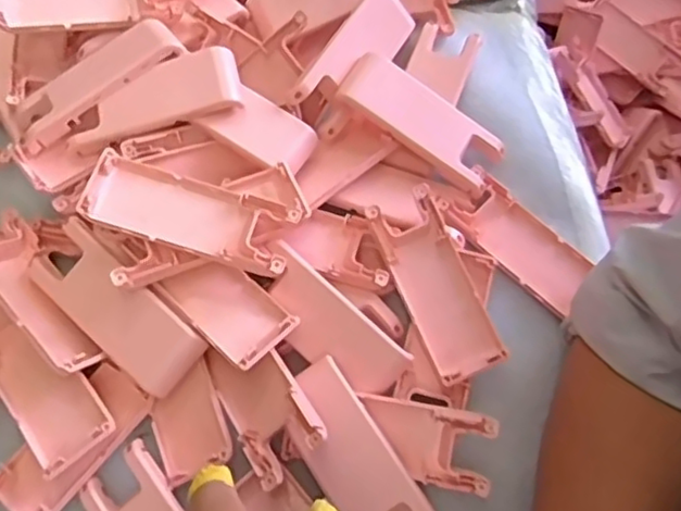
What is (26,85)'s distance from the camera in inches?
16.19

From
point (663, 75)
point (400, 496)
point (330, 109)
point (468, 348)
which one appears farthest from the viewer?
point (663, 75)

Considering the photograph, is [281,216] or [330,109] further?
[330,109]

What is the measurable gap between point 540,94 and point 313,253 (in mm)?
181

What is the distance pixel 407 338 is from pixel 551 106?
18.0cm

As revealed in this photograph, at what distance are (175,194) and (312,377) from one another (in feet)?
0.38

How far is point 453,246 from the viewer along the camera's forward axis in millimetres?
383

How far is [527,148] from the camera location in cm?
41.6

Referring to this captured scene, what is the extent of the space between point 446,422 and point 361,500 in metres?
0.06

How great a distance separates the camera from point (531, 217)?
401mm

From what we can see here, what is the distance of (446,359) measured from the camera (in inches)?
14.17

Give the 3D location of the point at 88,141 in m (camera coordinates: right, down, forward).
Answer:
(-0.139, -0.063, 0.380)

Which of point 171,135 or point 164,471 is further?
point 171,135

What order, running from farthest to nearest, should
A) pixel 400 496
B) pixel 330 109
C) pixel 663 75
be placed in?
pixel 663 75
pixel 330 109
pixel 400 496

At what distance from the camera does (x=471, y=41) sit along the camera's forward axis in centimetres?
42.5

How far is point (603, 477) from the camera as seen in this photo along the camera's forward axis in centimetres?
28.9

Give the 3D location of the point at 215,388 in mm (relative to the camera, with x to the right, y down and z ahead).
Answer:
(-64, 69, 353)

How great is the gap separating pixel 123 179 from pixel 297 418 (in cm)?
14.8

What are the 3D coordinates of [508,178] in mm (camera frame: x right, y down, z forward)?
(102, -46, 414)

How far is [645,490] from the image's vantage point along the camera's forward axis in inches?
11.24

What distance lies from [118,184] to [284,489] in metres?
0.17

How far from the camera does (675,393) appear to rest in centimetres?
29.9

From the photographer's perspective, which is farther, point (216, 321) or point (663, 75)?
point (663, 75)
